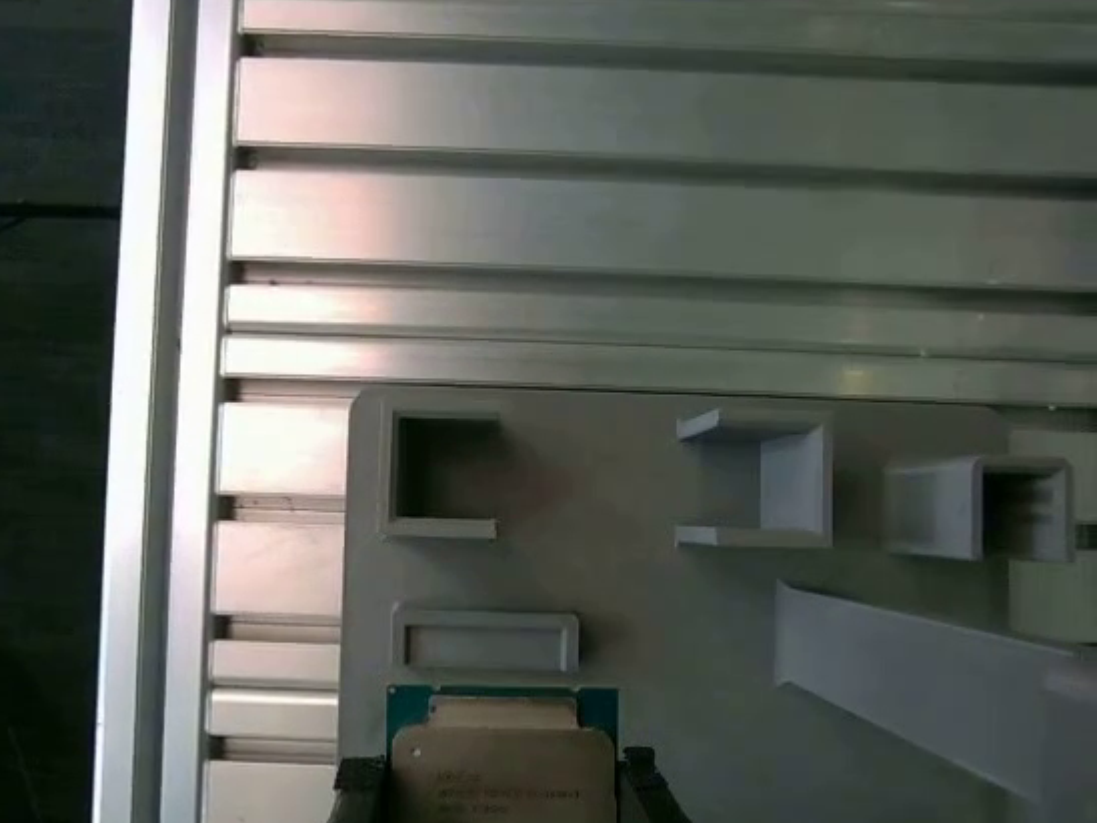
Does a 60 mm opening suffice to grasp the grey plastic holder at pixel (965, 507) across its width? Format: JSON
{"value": true}
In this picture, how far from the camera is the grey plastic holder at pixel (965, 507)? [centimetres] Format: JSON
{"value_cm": 22.1}
